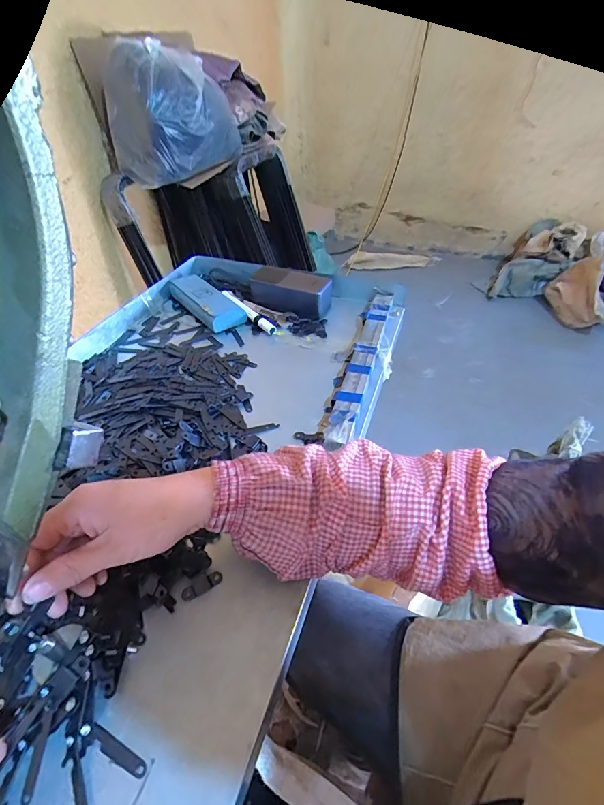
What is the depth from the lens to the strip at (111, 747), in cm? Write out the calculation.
Edge pixels: (88, 731), (145, 774)
Real size parallel to the image plane ≈ 4.6 cm
Apparent size = √((145 − 88)² + (774 − 731)²) = 71 px
Focal length ≈ 400 px
Distance = focal length × real size ÷ apparent size = 400 × 4.6 ÷ 71 = 25.9 cm
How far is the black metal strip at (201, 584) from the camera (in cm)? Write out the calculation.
Edge pixels: (181, 597), (220, 573)
Real size parallel to the image plane ≈ 4.0 cm
Apparent size = √((220 − 181)² + (597 − 573)²) = 46 px
Distance = focal length × real size ÷ apparent size = 400 × 4.0 ÷ 46 = 34.8 cm
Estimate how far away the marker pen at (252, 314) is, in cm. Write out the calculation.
Edge pixels: (221, 292), (275, 333)
Real size parallel to the image plane ≈ 11.0 cm
Apparent size = √((275 − 221)² + (333 − 292)²) = 68 px
Distance = focal length × real size ÷ apparent size = 400 × 11.0 ÷ 68 = 64.7 cm
